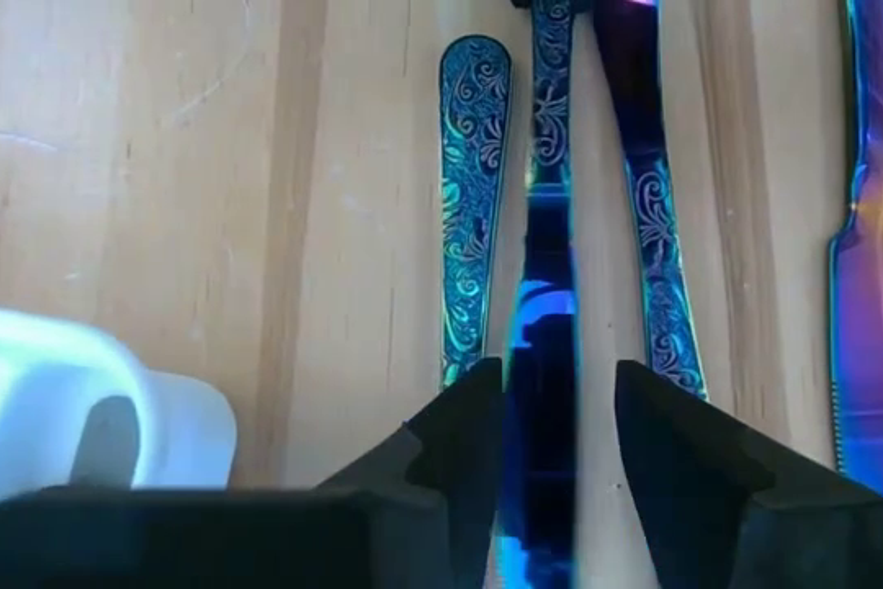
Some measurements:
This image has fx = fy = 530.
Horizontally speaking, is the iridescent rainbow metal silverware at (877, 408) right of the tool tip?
Yes
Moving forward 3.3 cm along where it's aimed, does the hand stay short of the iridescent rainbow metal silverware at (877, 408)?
No
